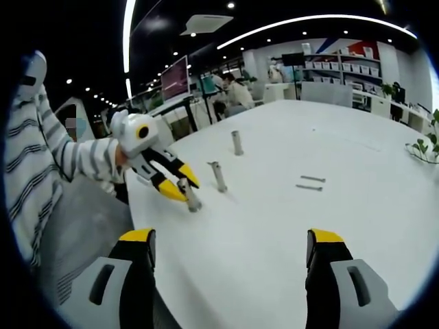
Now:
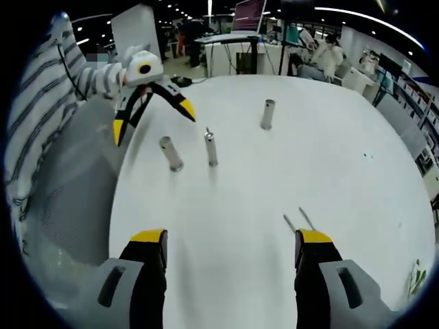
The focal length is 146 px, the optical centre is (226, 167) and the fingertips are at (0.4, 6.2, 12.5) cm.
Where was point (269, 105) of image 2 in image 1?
[235, 135]
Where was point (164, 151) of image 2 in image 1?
[185, 194]
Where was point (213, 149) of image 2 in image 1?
[220, 175]
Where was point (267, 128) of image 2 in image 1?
[241, 154]
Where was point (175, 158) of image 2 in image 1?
[194, 198]
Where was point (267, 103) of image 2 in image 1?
[233, 134]
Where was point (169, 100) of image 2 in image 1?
[167, 167]
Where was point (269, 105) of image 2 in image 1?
[236, 135]
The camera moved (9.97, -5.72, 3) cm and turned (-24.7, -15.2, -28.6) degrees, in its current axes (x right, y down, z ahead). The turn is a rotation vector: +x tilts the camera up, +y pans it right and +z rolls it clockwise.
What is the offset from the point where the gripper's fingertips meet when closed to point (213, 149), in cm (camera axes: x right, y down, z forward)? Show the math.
Match in image 1: (220, 175)
Lens distortion: small
With the camera's turn undone = (220, 175) rotated by (24.7, 15.2, 28.6) degrees = (273, 117)
Shift in x = 273 - 213 = 60 px
Pixels from centre = 273 - 226 = 47 px
Depth = (focal length · move right - pixels from centre · move ahead) / shift = (146 · 9.97 - 47 · 3) / 60 = (1455.62 - 141) / 60 = 1314.62 / 60 = 21.9 cm
Right of the camera = (x - centre x) · depth / focal length = (213 - 226) · 21.9 / 146 = -1.9 cm
Down from the camera = (y - centre y) · depth / focal length = (149 - 167) · 21.9 / 146 = -2.7 cm
Offset = (right, down, depth) - fingertips = (-1.9, -2.7, 21.9) - (0.4, 6.2, 12.5) = (-2.3, -8.9, 9.4) cm
Between the fingers? no
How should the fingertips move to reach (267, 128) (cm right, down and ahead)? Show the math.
Match in image 1: (241, 154)
Lens distortion: small
With the camera's turn undone = (241, 154) rotated by (24.7, 15.2, 28.6) degrees = (309, 105)
Shift in x = 309 - 267 = 42 px
Pixels from centre = 309 - 226 = 83 px
Depth = (focal length · move right - pixels from centre · move ahead) / shift = (146 · 9.97 - 83 · 3) / 42 = (1455.62 - 249) / 42 = 1206.62 / 42 = 28.7 cm
Right of the camera ≈ 8.4 cm
Down from the camera ≈ -8.2 cm
Offset = (right, down, depth) - fingertips = (8.4, -8.2, 28.7) - (0.4, 6.2, 12.5) = (8.0, -14.4, 16.2) cm
Between the fingers? no
